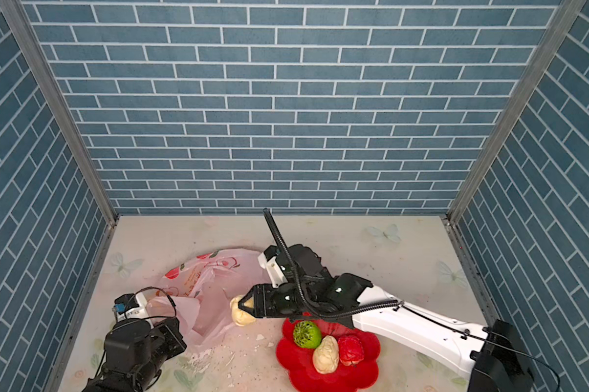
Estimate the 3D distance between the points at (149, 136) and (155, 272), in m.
0.395
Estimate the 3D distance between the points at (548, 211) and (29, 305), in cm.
124.4
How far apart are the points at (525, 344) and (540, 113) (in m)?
0.589
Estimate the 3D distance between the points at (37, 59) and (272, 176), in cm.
66.7
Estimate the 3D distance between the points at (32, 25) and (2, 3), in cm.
6.3
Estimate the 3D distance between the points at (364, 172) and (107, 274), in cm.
85.2
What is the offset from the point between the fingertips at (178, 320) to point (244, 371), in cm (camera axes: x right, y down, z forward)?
13.2, 15.1, 12.5
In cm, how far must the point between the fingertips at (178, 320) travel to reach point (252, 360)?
24.9
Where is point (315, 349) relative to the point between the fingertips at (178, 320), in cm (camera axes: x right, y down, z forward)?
30.6, 9.4, 11.5
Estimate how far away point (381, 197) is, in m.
1.218
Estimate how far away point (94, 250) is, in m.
1.174
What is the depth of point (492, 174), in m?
1.078
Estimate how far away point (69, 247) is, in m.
1.025
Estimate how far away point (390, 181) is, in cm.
116.8
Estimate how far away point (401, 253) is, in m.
1.164
